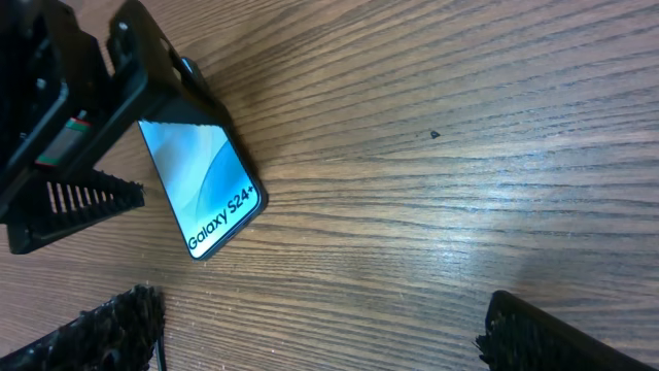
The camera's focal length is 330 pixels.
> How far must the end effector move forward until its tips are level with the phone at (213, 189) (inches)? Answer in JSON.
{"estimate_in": 6}
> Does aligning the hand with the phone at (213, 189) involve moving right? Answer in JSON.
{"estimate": false}
